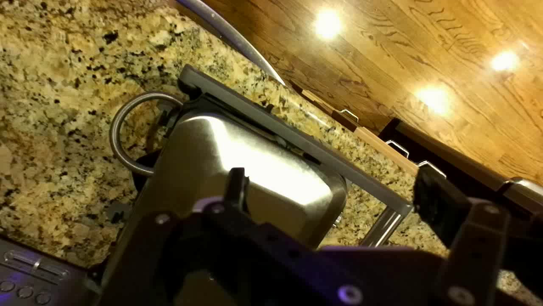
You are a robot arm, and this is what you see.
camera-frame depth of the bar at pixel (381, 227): 31.4 cm
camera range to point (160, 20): 40.8 cm
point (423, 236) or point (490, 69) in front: point (423, 236)
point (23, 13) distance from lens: 38.9 cm
